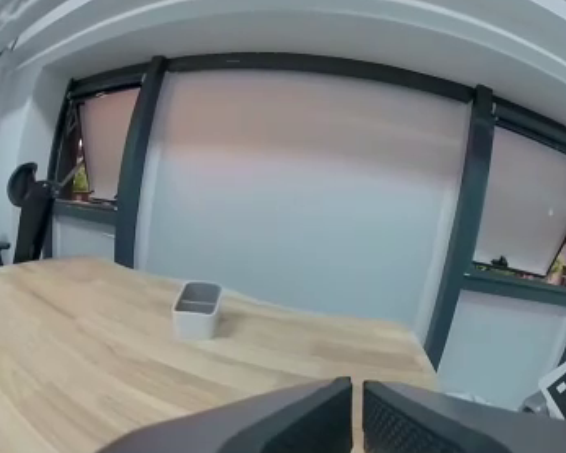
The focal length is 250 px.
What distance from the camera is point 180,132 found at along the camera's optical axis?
1347 millimetres

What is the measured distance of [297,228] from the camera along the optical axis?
3.843 feet

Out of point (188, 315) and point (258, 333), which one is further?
point (258, 333)

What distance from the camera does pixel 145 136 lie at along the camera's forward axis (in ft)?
4.468

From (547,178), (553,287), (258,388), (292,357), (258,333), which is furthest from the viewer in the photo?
(547,178)

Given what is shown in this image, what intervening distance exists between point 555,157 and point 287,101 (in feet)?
4.843

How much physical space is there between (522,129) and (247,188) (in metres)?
1.422

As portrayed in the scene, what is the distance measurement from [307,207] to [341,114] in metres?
0.471

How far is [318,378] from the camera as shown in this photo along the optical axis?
0.398 meters

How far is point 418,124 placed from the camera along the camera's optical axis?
1016mm

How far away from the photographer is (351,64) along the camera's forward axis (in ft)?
3.449

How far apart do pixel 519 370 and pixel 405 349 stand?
1134 millimetres

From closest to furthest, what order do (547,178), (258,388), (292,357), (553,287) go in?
(258,388) → (292,357) → (553,287) → (547,178)

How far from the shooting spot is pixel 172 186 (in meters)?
1.361

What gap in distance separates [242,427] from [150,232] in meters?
1.537

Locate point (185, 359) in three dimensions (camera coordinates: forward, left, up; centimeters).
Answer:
(43.2, 19.6, -24.1)

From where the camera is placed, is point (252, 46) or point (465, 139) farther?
point (252, 46)

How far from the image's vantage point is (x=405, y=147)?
40.76 inches

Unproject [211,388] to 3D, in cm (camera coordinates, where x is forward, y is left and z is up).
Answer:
(35.6, 12.9, -25.4)

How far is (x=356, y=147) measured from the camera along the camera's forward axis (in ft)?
3.595

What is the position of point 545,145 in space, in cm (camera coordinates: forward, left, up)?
(82.4, -134.1, 50.9)

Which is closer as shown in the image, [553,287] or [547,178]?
[553,287]

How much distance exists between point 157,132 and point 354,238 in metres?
1.240
